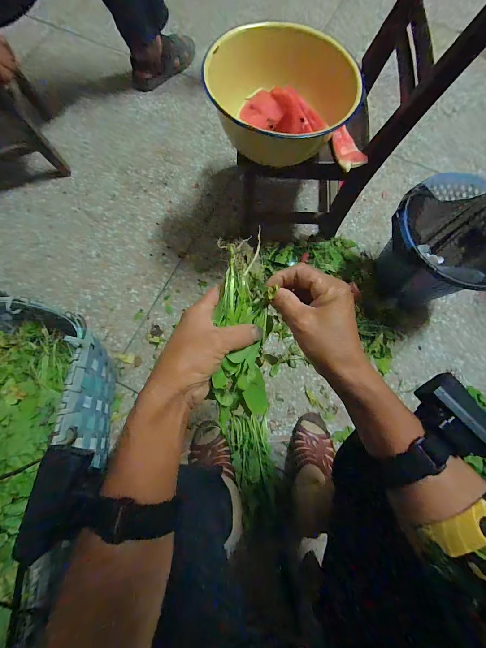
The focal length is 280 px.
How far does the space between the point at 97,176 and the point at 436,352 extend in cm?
105.0

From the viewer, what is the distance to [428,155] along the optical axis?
883 mm

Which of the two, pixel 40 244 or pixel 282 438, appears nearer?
pixel 282 438

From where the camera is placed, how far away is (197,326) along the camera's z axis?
24.5 cm

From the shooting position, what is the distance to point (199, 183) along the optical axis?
2.710 ft

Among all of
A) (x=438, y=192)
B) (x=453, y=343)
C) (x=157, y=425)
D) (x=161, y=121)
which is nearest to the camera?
(x=157, y=425)

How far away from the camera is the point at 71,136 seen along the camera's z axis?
0.854 meters

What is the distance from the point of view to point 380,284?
680mm

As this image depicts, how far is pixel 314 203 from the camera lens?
821 mm

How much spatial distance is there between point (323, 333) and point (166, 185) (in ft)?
2.542

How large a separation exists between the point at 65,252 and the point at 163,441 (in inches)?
28.71

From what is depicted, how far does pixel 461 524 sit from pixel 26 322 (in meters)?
0.725

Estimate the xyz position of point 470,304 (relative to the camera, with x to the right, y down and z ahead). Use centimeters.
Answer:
(60.6, -5.2, 74.5)

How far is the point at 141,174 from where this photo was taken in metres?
0.829

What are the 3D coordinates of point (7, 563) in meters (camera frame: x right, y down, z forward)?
(-0.440, 0.448, 0.521)

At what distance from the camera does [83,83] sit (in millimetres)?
922

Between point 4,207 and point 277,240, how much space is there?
2.518 ft

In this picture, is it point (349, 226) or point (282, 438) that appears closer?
point (282, 438)

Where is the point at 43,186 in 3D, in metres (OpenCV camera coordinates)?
(-0.575, -0.395, 0.803)

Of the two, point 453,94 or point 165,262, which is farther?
point 453,94

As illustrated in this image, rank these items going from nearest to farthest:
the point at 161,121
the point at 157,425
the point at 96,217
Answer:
the point at 157,425, the point at 96,217, the point at 161,121

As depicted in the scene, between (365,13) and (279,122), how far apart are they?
104.0cm

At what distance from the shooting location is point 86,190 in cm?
80.8
